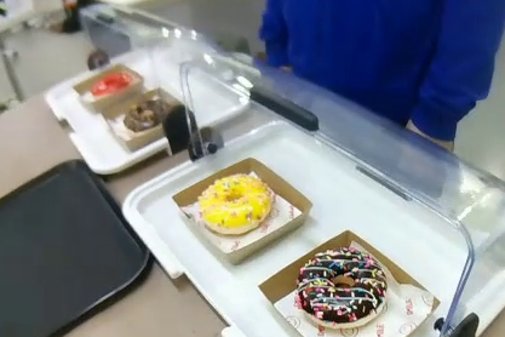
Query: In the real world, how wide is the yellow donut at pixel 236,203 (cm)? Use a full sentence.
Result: A grasp on the yellow donut at pixel 236,203 requires a jaw opening of about 8.9 cm.
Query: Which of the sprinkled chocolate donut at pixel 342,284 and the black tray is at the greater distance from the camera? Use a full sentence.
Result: Of the sprinkled chocolate donut at pixel 342,284 and the black tray, the more remote from the camera is the black tray.
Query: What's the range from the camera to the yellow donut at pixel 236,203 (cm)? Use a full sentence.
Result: In this image, the depth of the yellow donut at pixel 236,203 is roughly 52.9 cm.
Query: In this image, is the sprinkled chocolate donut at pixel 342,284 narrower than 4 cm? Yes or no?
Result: no
